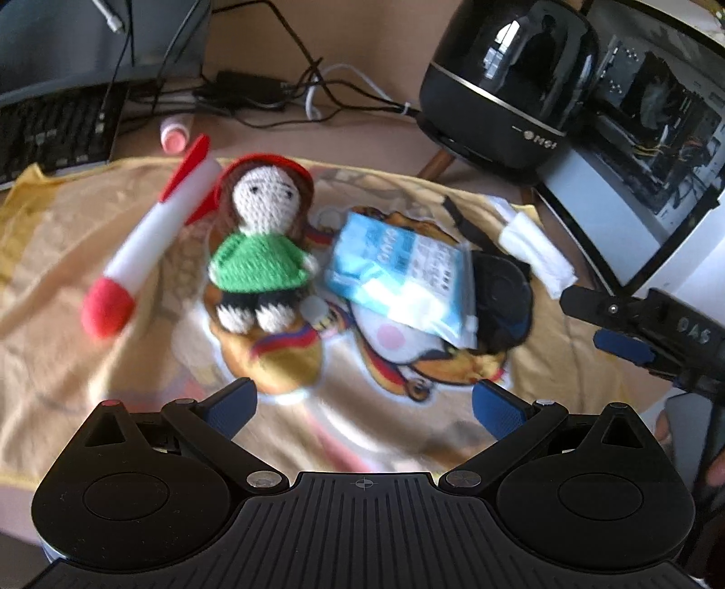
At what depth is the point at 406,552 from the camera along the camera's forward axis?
0.040 metres

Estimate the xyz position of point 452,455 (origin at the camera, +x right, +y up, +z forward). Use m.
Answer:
(0.059, -0.102, 0.201)

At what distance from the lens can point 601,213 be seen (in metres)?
0.382

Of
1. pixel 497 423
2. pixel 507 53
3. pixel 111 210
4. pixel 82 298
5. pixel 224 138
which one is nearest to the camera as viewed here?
pixel 497 423

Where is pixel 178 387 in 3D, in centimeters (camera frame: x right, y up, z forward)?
(-10.9, -5.3, 17.7)

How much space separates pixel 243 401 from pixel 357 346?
0.385ft

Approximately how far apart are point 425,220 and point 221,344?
0.802 feet

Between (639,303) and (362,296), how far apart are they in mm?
183

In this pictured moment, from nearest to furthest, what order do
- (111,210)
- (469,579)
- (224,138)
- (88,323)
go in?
1. (469,579)
2. (88,323)
3. (111,210)
4. (224,138)

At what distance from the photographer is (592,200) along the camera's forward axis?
39.5 cm

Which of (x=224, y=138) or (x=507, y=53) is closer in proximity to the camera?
(x=507, y=53)

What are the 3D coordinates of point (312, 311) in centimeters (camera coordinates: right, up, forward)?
(-3.5, -0.8, 23.8)

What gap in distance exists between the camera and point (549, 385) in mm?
261

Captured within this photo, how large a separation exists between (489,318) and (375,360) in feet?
0.331

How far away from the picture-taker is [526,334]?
0.287 m

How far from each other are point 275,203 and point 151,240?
3.62 inches

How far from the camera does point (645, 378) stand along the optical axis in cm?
32.0

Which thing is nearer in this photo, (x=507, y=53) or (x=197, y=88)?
(x=507, y=53)

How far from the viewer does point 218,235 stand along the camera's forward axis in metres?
0.254

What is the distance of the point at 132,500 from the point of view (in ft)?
0.143

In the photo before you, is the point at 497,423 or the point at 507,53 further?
the point at 507,53

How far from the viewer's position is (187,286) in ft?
0.722
